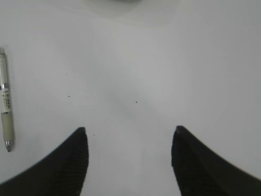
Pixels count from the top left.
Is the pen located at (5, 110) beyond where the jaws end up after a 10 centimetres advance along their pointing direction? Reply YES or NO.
YES
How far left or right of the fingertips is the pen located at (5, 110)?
Left: 17.1 centimetres
